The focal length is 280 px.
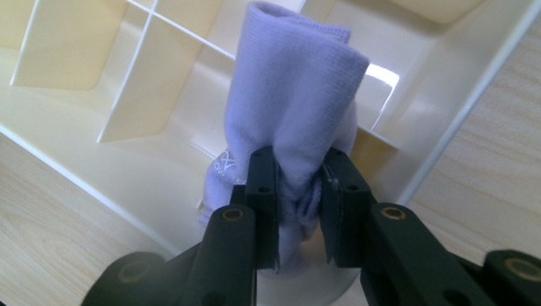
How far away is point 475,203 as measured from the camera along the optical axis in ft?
0.47

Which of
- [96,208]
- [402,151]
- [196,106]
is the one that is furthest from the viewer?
[96,208]

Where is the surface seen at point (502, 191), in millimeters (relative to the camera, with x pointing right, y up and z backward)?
(116, -19, -139)

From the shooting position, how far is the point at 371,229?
68mm

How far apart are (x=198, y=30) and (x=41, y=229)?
0.19 metres

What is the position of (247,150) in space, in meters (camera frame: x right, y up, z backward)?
(-0.008, 0.001, -0.095)

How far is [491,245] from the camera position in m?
0.14

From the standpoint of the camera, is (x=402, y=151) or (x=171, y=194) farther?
(x=171, y=194)

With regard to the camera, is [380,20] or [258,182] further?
[380,20]

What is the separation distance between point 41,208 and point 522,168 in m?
0.30

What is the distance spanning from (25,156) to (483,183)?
29.5 cm

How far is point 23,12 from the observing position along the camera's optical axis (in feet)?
0.57

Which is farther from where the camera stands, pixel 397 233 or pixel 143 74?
pixel 143 74

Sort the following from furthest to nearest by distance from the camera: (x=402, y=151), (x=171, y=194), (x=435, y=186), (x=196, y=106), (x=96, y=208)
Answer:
(x=96, y=208)
(x=196, y=106)
(x=435, y=186)
(x=171, y=194)
(x=402, y=151)

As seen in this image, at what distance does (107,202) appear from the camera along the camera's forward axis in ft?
0.32

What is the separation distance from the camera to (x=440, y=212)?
0.482 feet

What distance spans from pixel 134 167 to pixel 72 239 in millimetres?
125

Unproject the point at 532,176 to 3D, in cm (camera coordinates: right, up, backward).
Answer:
(12.8, -1.1, -13.6)

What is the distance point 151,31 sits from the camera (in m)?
0.12

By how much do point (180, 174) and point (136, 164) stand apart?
0.071ft

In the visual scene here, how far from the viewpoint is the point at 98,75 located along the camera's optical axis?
18.1 centimetres

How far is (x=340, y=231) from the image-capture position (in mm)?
75

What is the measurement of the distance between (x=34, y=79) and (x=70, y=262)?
0.445ft
